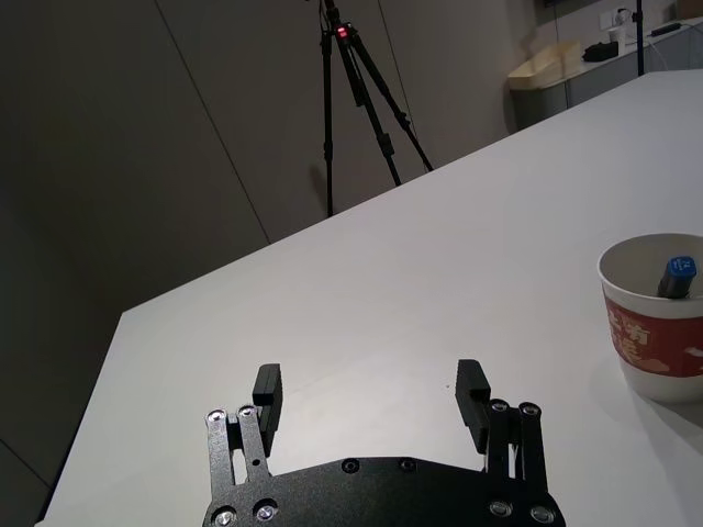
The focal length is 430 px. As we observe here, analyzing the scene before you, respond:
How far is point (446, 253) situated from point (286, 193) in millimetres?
3097

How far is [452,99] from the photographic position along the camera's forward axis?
12.941 feet

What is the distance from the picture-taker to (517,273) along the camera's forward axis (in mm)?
566

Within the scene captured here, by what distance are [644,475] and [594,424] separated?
0.051 meters

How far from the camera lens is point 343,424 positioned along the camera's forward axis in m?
0.459

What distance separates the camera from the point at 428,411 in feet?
1.417

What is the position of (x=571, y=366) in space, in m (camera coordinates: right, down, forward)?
(0.214, 0.095, 0.414)

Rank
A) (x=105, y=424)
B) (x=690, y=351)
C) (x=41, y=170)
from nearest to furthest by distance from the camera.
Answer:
(x=690, y=351) → (x=105, y=424) → (x=41, y=170)

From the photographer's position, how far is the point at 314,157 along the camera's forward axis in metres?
3.583

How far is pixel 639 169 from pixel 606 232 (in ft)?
0.613

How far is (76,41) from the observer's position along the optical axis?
2.602 metres

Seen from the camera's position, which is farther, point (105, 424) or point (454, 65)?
point (454, 65)

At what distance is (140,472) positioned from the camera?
0.523m

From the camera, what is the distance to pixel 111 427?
2.094 ft

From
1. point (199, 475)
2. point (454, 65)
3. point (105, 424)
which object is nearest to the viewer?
point (199, 475)

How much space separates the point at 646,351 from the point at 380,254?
1.555 ft

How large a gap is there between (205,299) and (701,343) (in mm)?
830

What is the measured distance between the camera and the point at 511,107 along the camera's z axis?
4.271 m

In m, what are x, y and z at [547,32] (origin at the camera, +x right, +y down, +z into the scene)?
(1.856, -2.215, 4.014)

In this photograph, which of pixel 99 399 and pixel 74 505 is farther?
pixel 99 399

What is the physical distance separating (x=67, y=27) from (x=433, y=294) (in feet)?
9.990

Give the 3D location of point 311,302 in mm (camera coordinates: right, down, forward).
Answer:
(-64, 57, 717)
